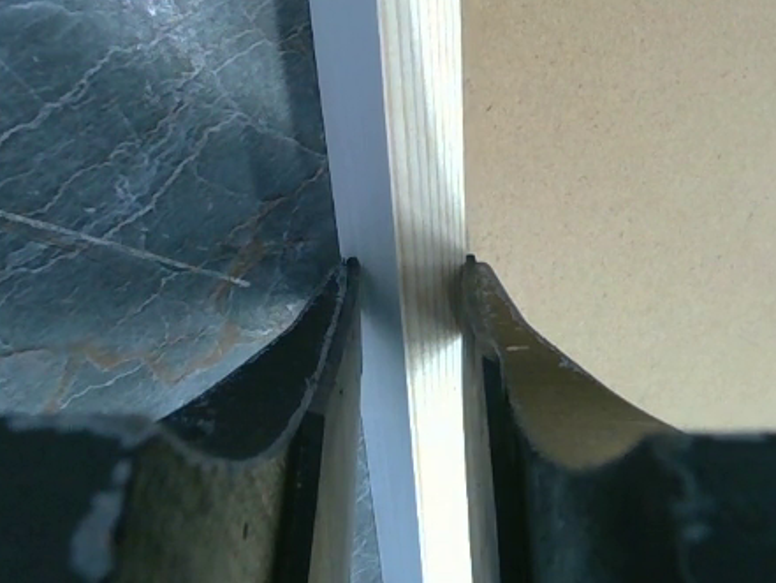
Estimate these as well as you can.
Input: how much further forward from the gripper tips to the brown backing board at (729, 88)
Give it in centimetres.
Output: 6.6 cm.
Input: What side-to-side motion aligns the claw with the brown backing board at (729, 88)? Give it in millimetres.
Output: Right by 83 mm.
